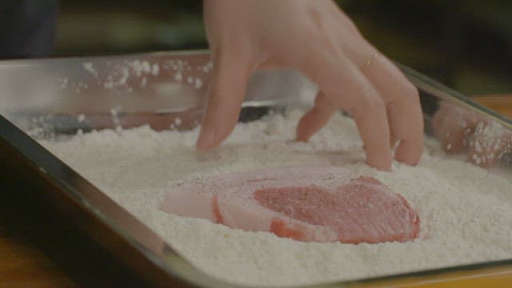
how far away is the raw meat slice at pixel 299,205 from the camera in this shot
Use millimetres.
831 mm
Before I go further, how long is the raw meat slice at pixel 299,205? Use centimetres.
13 cm
